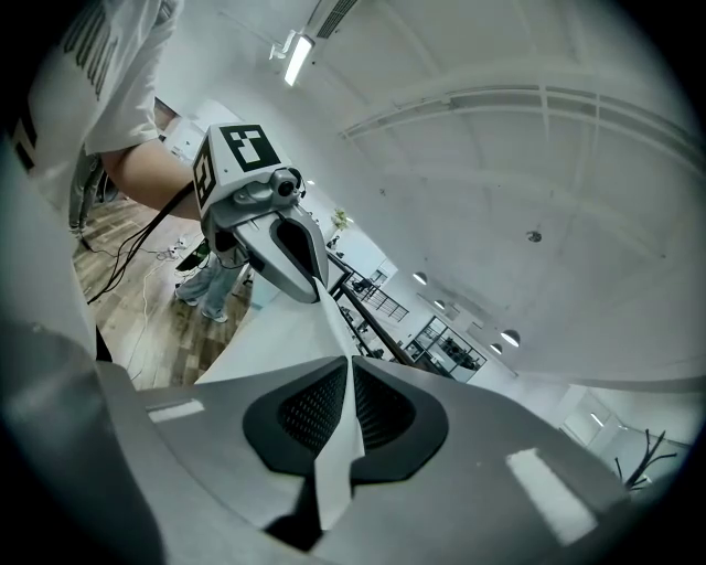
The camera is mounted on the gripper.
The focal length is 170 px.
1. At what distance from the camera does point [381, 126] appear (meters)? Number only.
2.233
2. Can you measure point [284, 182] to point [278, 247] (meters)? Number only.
0.068
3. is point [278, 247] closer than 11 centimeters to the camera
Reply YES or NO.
NO
